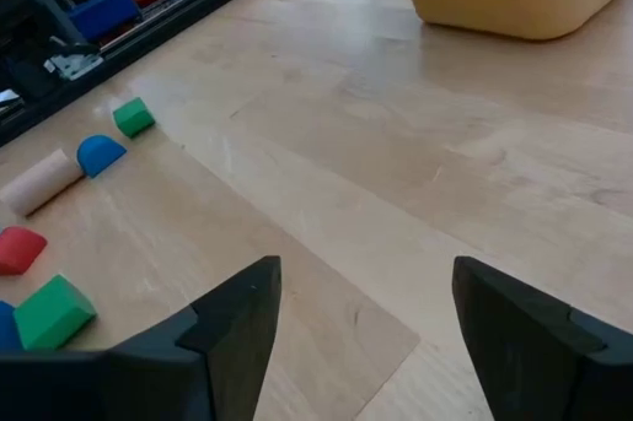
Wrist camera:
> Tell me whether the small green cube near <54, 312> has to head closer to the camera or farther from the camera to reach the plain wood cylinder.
farther
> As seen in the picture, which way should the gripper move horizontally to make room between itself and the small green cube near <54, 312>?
right
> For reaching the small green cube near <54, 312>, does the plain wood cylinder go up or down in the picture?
down
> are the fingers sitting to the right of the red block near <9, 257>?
Yes
